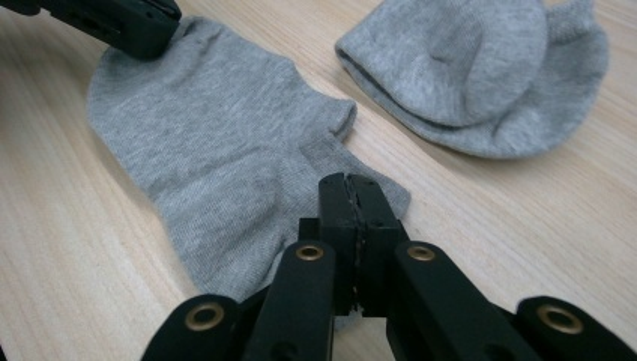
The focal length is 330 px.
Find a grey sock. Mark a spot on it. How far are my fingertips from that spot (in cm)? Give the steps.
Where the fingertips would meet: pixel (343, 199), depth ~ 11.2 cm
Grey sock: pixel (221, 134), depth ~ 11.5 cm
Ahead = object depth - fingertip depth = 11.5 - 11.2 = 0.3 cm
Right of the fingertips ~ -4.3 cm
Down from the fingertips ~ -2.3 cm
Total distance = sqrt(ahead**2 + right**2 + down**2) = sqrt(0.3**2 + (-4.3)**2 + (-2.3)**2) = 4.9 cm
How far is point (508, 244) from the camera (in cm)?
11.0
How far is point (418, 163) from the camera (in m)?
0.125
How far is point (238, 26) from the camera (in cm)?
16.4
